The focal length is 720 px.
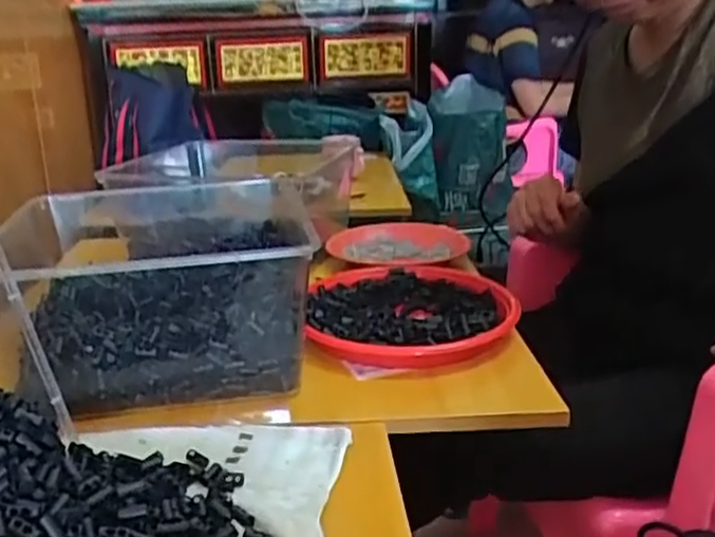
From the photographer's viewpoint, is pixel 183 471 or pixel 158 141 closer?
pixel 183 471

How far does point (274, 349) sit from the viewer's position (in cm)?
62.3

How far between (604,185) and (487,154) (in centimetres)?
106.0

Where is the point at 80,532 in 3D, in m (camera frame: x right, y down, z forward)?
(-0.160, 0.152, 0.407)

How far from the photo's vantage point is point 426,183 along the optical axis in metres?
1.819

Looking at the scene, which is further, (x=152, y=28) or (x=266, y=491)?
(x=152, y=28)

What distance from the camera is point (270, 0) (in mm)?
2057

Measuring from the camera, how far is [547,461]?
0.775m

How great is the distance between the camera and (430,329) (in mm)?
728

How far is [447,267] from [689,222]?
0.883 feet

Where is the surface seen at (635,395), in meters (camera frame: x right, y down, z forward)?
(0.301, 0.138, 0.800)

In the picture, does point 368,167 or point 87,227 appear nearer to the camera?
point 87,227

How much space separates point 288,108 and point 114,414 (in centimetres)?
158.3

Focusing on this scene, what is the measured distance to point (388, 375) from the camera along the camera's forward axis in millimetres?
685

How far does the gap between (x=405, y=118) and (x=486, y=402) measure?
1.653 m

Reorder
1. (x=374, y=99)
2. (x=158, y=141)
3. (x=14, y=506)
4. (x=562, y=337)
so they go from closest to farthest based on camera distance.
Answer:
1. (x=14, y=506)
2. (x=562, y=337)
3. (x=158, y=141)
4. (x=374, y=99)

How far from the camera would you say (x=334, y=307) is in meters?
0.772

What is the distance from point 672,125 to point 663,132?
0.012 metres

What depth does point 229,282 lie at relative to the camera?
748 millimetres

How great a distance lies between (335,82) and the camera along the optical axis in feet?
7.512

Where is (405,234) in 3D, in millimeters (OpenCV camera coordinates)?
(69, -50, 1061)

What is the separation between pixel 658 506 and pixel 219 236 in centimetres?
55.7

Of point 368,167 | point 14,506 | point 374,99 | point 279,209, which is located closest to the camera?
point 14,506
